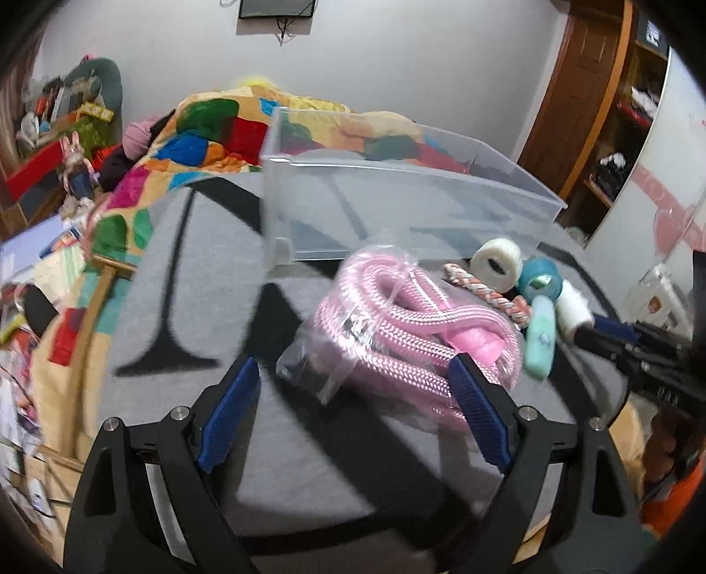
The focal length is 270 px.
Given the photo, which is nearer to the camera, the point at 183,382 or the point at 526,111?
the point at 183,382

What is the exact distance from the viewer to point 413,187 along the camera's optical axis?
0.494 ft

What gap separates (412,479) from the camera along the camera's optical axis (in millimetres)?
95

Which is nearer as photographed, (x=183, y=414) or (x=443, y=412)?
(x=183, y=414)

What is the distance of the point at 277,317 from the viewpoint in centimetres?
14.5

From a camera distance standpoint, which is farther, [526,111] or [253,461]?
[526,111]

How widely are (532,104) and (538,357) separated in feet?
8.39

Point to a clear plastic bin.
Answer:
(411, 208)

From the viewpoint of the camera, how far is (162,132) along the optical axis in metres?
0.47

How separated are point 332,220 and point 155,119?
95.3 centimetres

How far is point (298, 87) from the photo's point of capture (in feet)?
4.12

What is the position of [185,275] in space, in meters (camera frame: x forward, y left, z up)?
(0.152, 0.108, 0.007)

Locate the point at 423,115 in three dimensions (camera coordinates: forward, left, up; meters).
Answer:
(1.580, -0.494, 1.195)

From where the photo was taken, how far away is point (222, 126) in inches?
19.94

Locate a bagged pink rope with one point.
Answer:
(411, 331)

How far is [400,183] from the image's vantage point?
0.482ft

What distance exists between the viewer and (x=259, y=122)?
0.56 metres

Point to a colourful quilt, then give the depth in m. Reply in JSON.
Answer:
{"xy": [212, 133], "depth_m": 0.497}

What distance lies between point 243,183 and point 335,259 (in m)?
0.14

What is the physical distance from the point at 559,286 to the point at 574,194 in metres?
1.40
